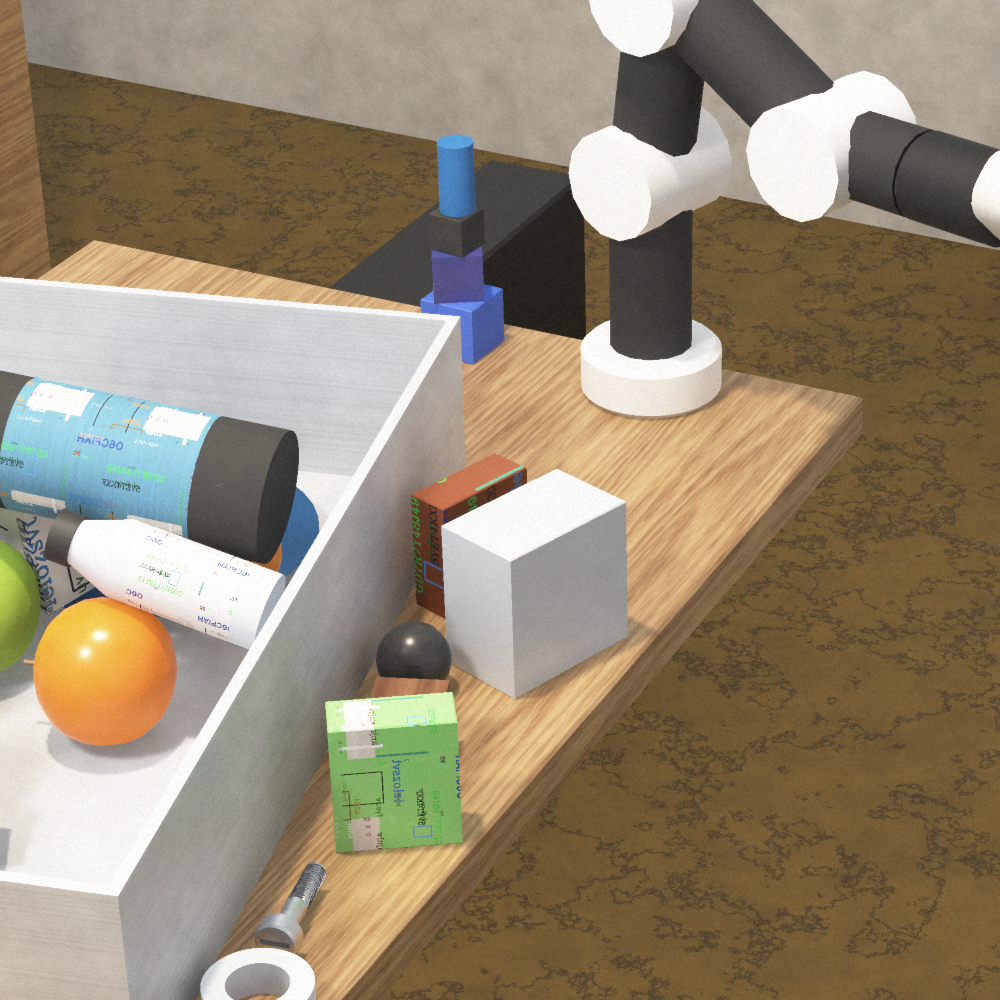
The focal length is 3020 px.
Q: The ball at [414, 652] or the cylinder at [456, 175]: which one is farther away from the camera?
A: The cylinder
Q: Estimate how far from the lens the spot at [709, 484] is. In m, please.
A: Approximately 1.91 m
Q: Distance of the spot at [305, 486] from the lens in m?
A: Approximately 1.92 m
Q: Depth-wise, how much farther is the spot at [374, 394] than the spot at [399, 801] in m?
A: Approximately 0.33 m
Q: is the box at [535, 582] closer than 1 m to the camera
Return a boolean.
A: False
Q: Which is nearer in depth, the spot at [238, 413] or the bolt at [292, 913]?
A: The bolt at [292, 913]
